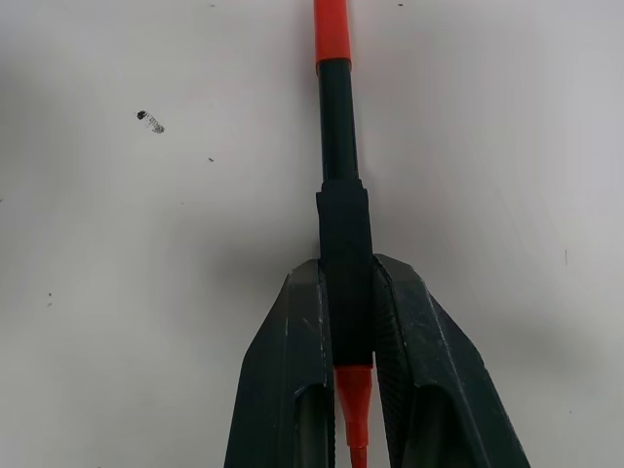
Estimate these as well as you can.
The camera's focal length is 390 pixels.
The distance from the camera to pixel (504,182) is 10.7 centimeters.
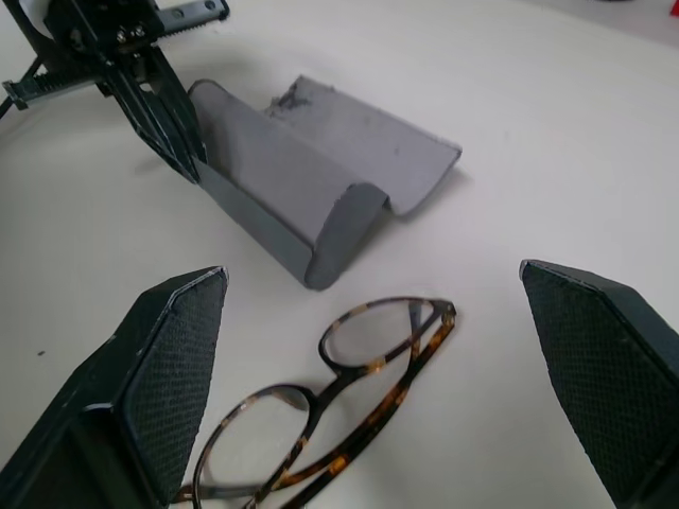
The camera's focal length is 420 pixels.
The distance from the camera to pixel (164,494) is 6.5 centimeters.
